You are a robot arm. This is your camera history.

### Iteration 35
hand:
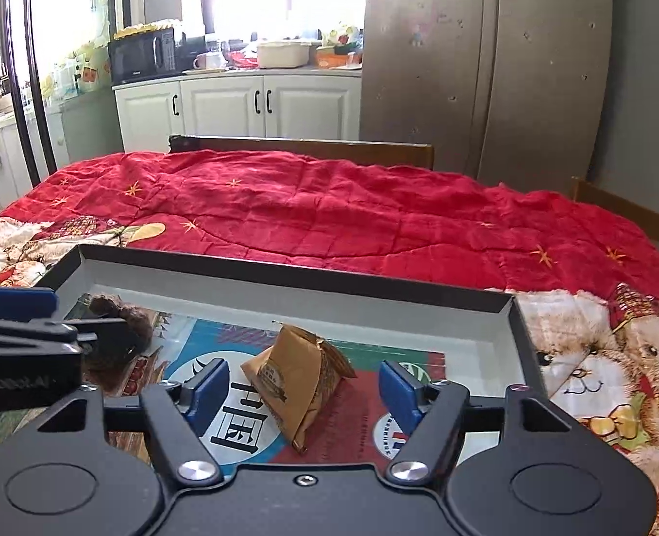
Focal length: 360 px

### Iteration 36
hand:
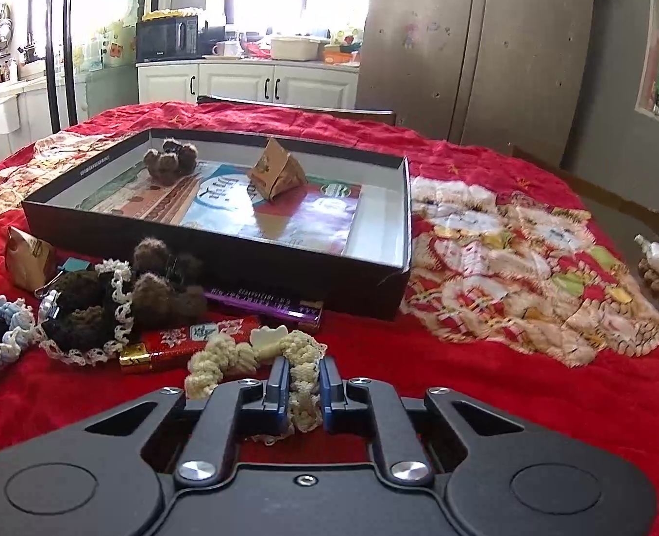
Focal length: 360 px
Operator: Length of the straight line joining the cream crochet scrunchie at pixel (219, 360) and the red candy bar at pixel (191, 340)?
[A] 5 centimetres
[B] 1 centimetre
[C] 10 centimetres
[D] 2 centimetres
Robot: [A]
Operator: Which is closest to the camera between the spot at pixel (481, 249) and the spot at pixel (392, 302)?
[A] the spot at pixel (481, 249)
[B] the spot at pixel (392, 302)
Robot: [B]

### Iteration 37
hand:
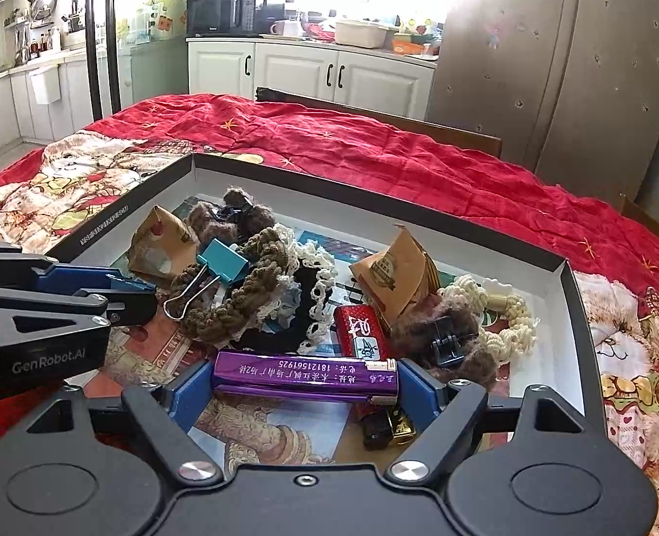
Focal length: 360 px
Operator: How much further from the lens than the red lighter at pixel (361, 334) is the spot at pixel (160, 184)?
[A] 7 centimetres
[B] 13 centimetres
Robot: [A]
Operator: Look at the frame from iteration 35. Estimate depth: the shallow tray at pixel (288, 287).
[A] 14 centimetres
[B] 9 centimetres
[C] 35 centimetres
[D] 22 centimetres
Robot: [D]
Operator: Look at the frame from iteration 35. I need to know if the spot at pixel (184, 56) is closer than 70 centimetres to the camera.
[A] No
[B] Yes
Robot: [A]
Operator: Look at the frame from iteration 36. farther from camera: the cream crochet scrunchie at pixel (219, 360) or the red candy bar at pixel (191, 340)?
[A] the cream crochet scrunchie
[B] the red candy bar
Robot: [B]
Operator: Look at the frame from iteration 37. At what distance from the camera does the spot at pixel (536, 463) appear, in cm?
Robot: 5 centimetres
